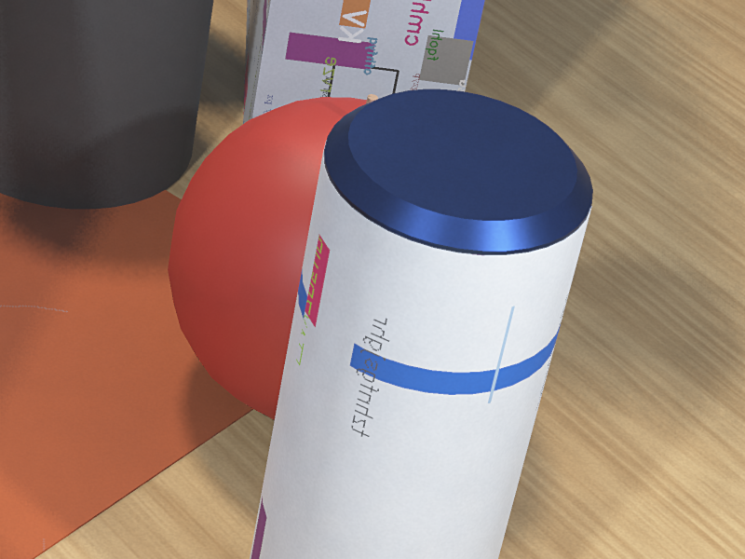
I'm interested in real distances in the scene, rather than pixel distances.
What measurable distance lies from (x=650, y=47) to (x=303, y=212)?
263 millimetres

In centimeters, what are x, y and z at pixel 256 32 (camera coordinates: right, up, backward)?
(-3.4, 7.2, -68.2)

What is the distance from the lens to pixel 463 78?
64.9cm

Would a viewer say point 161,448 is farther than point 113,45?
No

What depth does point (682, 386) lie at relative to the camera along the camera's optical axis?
63.0 cm

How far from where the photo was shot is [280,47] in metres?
0.641

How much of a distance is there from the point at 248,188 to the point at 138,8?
87mm

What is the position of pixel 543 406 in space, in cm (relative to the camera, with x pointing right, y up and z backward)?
(4.4, -3.3, -61.3)

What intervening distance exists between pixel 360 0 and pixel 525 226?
206mm

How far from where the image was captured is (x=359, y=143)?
452mm

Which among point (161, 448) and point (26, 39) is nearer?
point (161, 448)

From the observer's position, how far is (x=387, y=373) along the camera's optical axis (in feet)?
1.493

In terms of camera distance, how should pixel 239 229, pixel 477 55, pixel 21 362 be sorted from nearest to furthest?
pixel 239 229, pixel 21 362, pixel 477 55

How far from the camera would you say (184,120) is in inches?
25.80

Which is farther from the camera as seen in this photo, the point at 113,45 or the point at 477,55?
the point at 477,55

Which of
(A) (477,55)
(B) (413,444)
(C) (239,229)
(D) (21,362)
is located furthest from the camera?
(A) (477,55)

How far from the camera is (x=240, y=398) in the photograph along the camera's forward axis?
1.869 feet

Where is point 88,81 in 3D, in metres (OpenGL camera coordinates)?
(-0.075, 0.052, -0.624)

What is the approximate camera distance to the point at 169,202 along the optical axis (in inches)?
25.92

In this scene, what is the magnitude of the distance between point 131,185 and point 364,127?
0.673 ft

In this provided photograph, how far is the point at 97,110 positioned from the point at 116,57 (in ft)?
0.056

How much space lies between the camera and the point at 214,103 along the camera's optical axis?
704mm

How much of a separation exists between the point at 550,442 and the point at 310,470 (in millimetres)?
137
